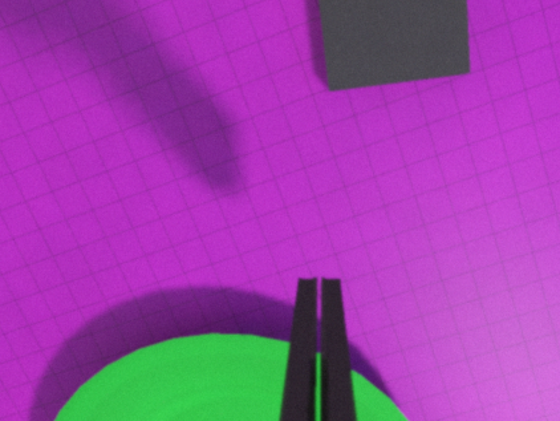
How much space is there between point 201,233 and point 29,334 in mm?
85

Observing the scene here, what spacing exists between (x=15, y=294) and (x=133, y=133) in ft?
0.27

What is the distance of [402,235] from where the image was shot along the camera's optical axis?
151 mm

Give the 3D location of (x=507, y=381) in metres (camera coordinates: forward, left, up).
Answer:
(0.159, -0.091, -0.068)

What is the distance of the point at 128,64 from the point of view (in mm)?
150

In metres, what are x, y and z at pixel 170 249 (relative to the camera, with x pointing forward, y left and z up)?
(0.164, 0.041, -0.015)

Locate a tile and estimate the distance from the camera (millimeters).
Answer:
(393,3), 126 millimeters

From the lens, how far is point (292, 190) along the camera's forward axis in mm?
153

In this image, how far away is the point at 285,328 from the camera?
0.544 ft

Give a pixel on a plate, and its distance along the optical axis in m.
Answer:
(186, 413), 0.175 m

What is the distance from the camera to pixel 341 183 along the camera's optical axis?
0.15 metres

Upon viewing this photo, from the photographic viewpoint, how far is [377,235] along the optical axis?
153 mm

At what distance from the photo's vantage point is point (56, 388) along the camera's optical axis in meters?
0.18

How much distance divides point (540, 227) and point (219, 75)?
0.13 m

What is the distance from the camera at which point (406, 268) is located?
0.15 metres
